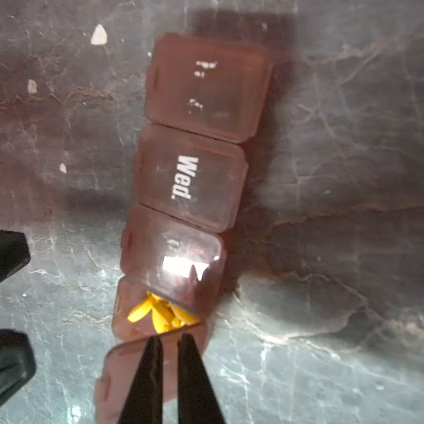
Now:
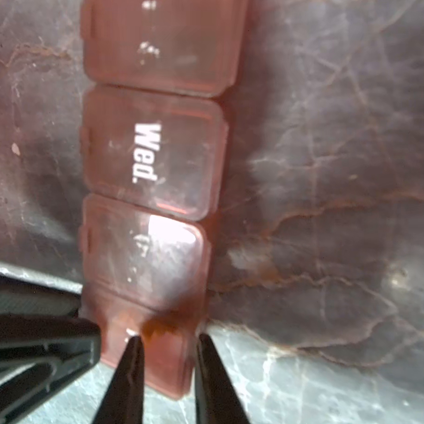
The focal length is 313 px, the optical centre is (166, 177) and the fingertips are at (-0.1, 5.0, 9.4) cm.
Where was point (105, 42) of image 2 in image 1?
[163, 95]
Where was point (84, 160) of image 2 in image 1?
[133, 178]
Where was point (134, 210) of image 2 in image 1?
[169, 220]
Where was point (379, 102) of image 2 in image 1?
[343, 136]
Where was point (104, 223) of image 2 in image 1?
[144, 228]
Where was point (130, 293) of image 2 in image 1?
[158, 287]
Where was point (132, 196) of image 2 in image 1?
[169, 208]
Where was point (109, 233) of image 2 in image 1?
[146, 236]
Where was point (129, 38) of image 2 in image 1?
[181, 94]
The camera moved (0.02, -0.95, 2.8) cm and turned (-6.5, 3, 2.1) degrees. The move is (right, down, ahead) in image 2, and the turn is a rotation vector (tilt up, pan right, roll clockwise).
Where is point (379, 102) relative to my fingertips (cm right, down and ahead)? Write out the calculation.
Same point in image 1: (343, 136)
Lens distortion: small
Corrected for the turn = (343, 136) rotated by (6.5, -3, -2.1) degrees = (323, 95)
Parallax in x = 323 - 379 = -56 px
Pixels from centre = 323 - 166 = 157 px
Depth = (focal length · move right - pixels from centre · move ahead) / parallax = (313 · 0.02 - 157 · 2.8) / (-56) = (6.26 - 439.6) / (-56) = -433.34 / (-56) = 7.7 cm
Right of the camera ≈ 5.3 cm
Down from the camera ≈ -1.7 cm
Offset = (right, down, depth) - fingertips = (5.3, -1.7, 7.7) - (-0.1, 5.0, 9.4) = (5.4, -6.7, -1.7) cm
Between the fingers? no
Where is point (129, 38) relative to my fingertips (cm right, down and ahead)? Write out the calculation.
Same point in image 1: (181, 94)
Lens distortion: small, but non-square pixels can throw off triangulation
Depth by eye ≈ 7.6 cm
Right of the camera ≈ -0.9 cm
Down from the camera ≈ -3.2 cm
Offset = (right, down, depth) - fingertips = (-0.9, -3.2, 7.6) - (-0.1, 5.0, 9.4) = (-0.8, -8.2, -1.8) cm
Between the fingers? no
